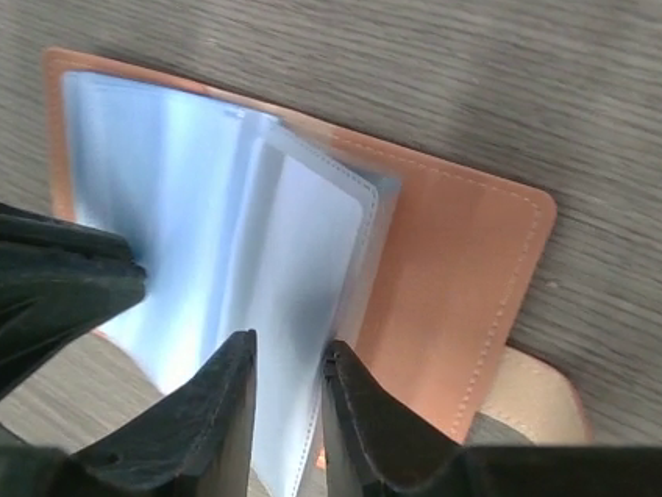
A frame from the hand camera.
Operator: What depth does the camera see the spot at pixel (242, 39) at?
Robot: 173 millimeters
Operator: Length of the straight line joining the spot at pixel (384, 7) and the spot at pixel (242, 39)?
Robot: 43 millimeters
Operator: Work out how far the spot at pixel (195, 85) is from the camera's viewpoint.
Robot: 181 millimeters
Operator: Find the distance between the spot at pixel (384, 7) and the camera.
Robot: 153 millimeters
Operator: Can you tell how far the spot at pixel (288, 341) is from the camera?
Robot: 176 millimeters
